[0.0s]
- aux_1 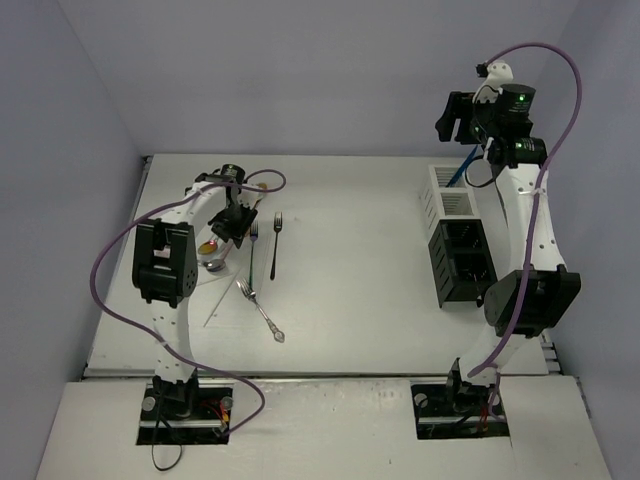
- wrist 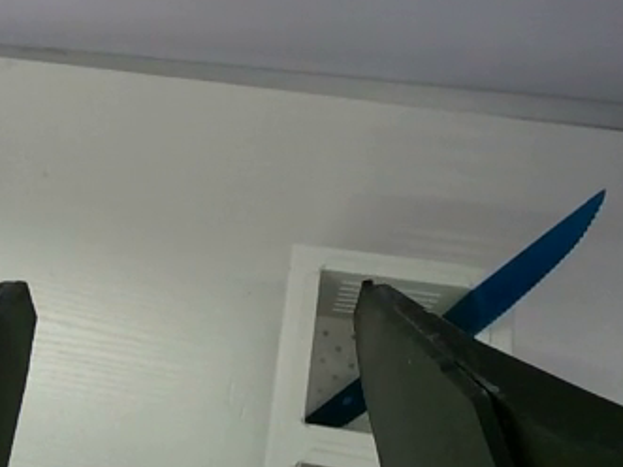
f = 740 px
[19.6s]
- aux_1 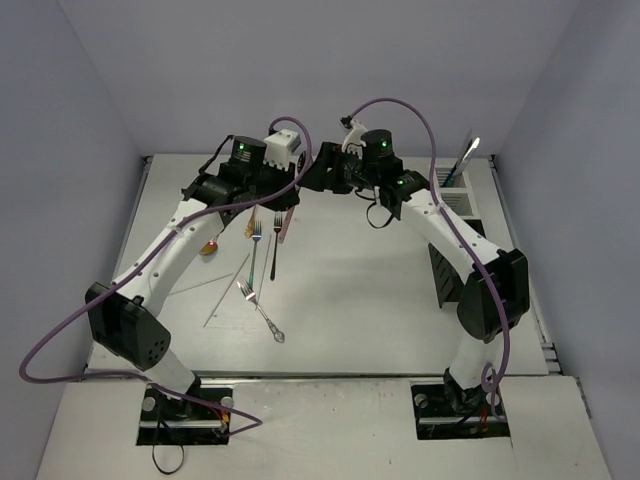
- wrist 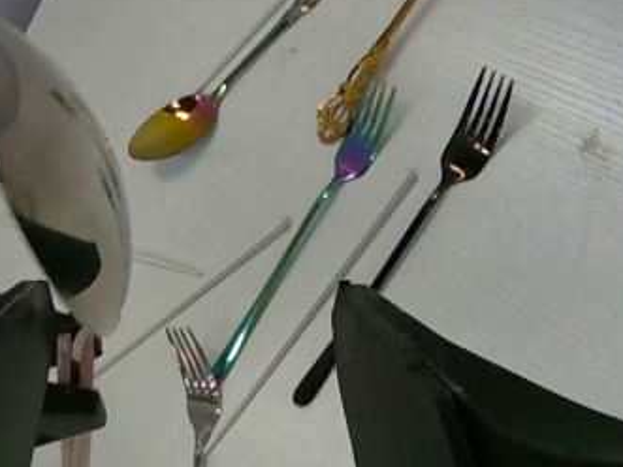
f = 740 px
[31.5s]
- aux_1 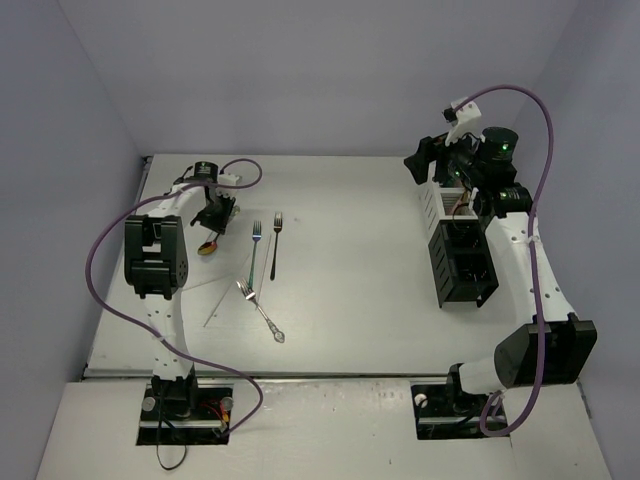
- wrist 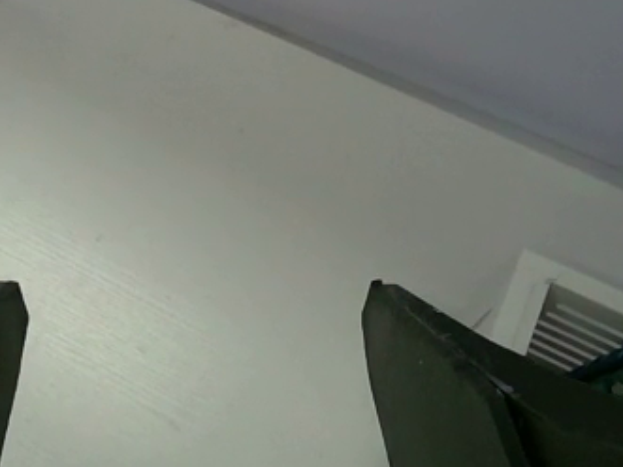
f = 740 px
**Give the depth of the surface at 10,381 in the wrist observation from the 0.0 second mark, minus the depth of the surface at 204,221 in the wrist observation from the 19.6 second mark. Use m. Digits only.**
-0.367

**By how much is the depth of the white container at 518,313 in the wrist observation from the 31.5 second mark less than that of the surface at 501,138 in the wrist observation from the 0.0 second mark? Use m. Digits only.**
0.170

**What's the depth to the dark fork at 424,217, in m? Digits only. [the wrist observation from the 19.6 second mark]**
0.415

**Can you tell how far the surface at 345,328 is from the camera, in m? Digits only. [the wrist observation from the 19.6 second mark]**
0.133

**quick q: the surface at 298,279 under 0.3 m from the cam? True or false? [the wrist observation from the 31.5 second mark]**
False.

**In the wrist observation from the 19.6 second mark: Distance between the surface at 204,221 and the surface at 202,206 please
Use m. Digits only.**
0.011

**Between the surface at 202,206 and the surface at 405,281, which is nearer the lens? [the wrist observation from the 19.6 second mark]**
surface at 405,281

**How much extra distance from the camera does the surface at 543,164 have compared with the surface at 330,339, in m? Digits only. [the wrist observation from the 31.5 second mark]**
0.075

